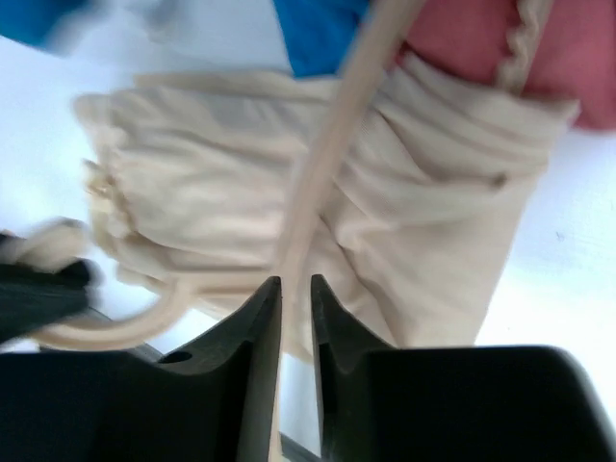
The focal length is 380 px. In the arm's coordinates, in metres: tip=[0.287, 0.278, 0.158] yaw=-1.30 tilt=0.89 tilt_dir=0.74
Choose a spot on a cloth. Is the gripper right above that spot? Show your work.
Cloth: at (199, 151)
Spot straight below the gripper: (382, 247)
Offset right in the image ~ -0.150 m
Offset up in the image ~ 0.068 m
Image right, in the arm's axes = (cos(yaw), sin(yaw)) = (cos(-1.30), sin(-1.30)) = (0.267, -0.964)
Image up, in the arm's axes = (-sin(yaw), cos(yaw)) = (0.964, 0.267)
Move = offset right * image right + offset up * image up = -0.150 * (0.267, -0.964) + 0.068 * (0.964, 0.267) = (0.026, 0.163) m
Target = tip + move = (0.287, 0.278) + (0.026, 0.163) = (0.313, 0.441) m
Length of the move = sqrt(0.026**2 + 0.163**2) = 0.165 m
Lined up (within 0.02 m)? 0.165 >= 0.02, so no
